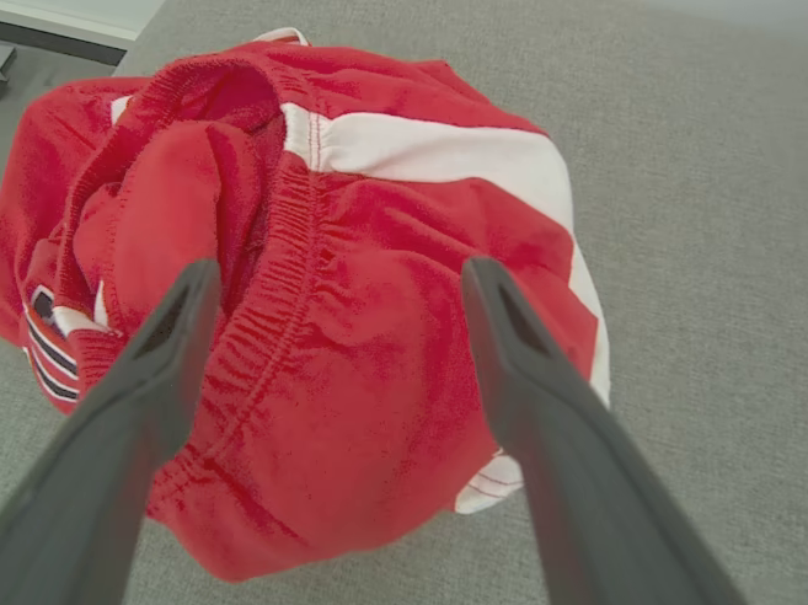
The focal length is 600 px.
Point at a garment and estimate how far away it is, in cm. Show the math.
Pixel: (312, 164)
Opposite edges: (224, 52), (352, 550)
Size in the image = sqrt((352 - 224)^2 + (550 - 52)^2) = 514 px
True size: about 17.9 cm
Depth = focal length * true size / size in the image = 600 * 17.9 / 514 = 20.9 cm
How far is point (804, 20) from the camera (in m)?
0.484
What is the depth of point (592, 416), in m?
0.075
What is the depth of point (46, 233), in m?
0.272
